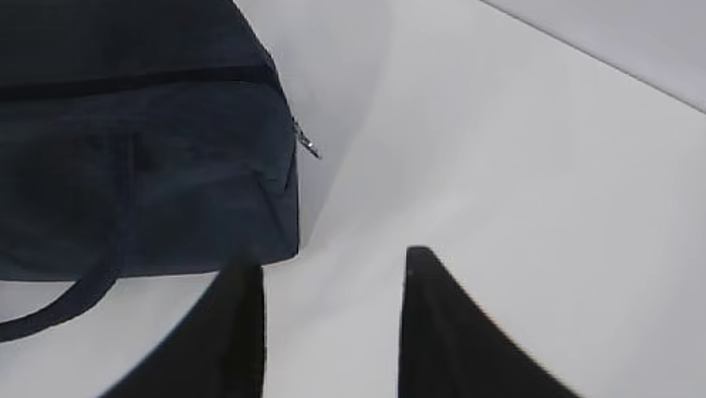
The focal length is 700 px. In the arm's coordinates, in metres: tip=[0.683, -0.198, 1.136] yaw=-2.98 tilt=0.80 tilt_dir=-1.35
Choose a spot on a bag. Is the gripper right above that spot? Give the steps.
Bag: pixel (94, 134)
Spot straight below the gripper: (351, 391)
Gap right in the picture ≈ -0.119 m
Gap up in the picture ≈ 0.114 m
Picture right, in the arm's axes = (cos(yaw), sin(yaw)) = (cos(-2.98), sin(-2.98)) = (-0.987, -0.161)
Picture up, in the arm's axes = (-sin(yaw), cos(yaw)) = (0.161, -0.987)
Move = gap right × picture right + gap up × picture up = -0.119 × (-0.987, -0.161) + 0.114 × (0.161, -0.987) = (0.136, -0.093) m
New position = tip + move = (0.683, -0.198) + (0.136, -0.093) = (0.819, -0.291) m
Length of the move = √(0.136² + (-0.093)²) = 0.165 m
Lined up (within 0.02 m)? 0.165 ≥ 0.02, so no
